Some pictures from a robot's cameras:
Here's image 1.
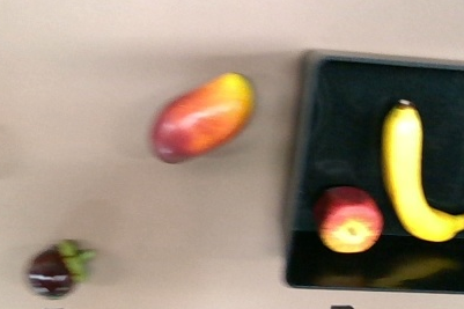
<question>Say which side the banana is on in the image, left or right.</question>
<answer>right</answer>
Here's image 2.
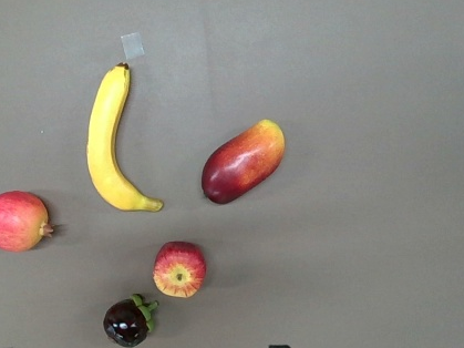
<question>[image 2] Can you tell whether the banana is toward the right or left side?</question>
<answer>left</answer>
